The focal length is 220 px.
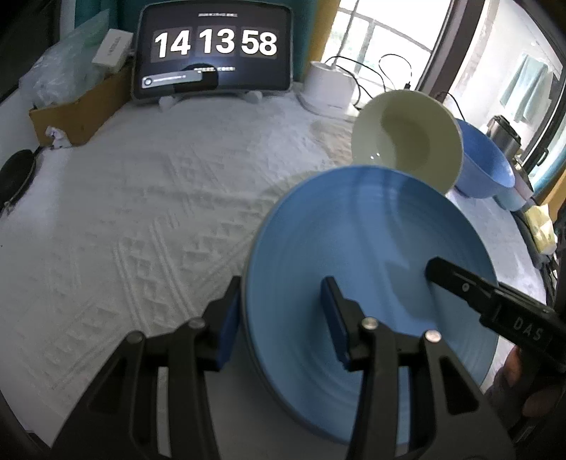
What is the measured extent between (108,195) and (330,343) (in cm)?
20.7

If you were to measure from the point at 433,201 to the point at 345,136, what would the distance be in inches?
6.38

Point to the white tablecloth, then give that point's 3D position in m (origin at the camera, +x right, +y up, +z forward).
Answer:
[142,212], at (-0.110, 0.012, 0.145)

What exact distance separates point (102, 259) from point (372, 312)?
0.190 meters

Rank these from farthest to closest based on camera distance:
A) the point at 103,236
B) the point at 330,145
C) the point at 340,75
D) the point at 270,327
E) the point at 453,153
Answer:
1. the point at 340,75
2. the point at 330,145
3. the point at 453,153
4. the point at 103,236
5. the point at 270,327

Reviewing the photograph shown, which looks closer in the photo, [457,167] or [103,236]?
[103,236]

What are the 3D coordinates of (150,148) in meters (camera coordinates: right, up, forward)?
(-0.137, 0.085, 0.187)

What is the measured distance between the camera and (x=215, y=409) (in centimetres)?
8.5

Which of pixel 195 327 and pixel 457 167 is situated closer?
pixel 195 327

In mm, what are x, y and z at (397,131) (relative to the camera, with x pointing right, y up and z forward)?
(138, 116, 213)

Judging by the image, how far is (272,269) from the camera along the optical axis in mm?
117

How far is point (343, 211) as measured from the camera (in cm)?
15.7

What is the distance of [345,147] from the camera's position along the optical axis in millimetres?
255

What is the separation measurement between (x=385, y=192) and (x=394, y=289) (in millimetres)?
82

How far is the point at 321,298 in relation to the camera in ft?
0.395

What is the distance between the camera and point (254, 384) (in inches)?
3.90

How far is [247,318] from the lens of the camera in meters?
0.086

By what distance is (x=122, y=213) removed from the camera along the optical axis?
0.140 metres
